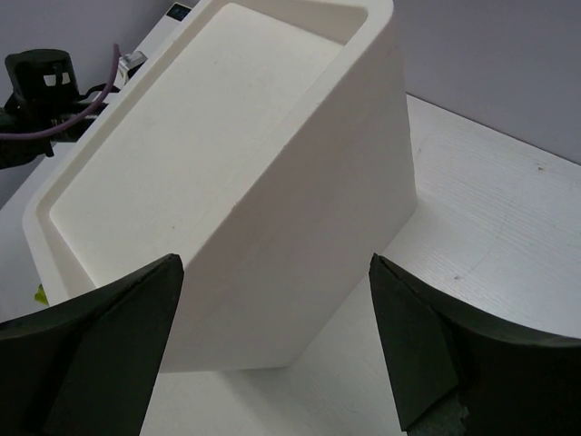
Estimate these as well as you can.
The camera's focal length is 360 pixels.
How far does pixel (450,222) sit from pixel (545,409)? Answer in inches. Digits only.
15.3
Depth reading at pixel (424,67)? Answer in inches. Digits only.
17.1
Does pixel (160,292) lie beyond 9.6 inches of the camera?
No.
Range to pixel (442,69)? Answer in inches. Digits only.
16.5
